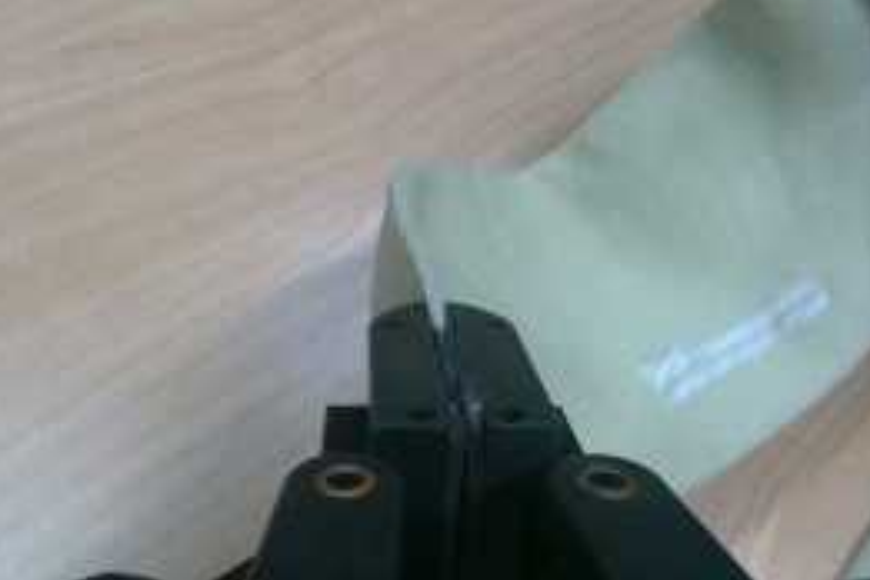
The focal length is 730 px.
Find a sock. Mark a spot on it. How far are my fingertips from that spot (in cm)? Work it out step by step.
Where the fingertips would meet: at (428, 392), depth ≈ 11.4 cm
Sock: at (701, 251), depth ≈ 16.6 cm
Forward = object depth − fingertip depth = 16.6 − 11.4 = 5.2 cm
Right of the fingertips ≈ 6.7 cm
Down from the fingertips ≈ -2.9 cm
Straight-line distance = √(forward² + right² + down²) = √(5.2² + 6.7² + (-2.9)²) = 9.0 cm
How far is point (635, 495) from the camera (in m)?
0.072
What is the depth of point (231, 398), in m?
0.162
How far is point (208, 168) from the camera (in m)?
0.194
